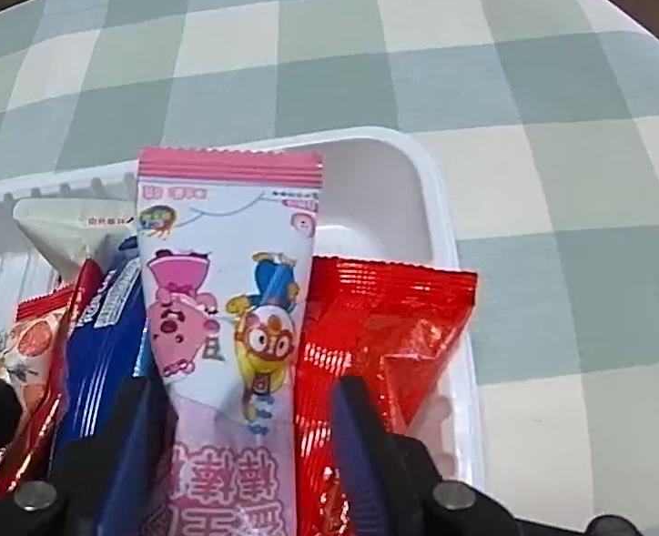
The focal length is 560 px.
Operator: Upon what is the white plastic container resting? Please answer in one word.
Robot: Tablecloth
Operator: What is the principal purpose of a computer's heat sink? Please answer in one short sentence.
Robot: A heat sink draws heat away from components such as the processor.
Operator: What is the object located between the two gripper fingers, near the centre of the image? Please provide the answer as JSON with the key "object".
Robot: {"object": "pink and white packet with cartoon characters"}
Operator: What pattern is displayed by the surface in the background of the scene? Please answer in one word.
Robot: Checked
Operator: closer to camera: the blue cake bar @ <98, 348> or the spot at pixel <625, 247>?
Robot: blue cake bar @ <98, 348>
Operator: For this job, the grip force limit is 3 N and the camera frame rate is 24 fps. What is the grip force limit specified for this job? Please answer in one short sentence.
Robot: The grip force limit is 3 N.
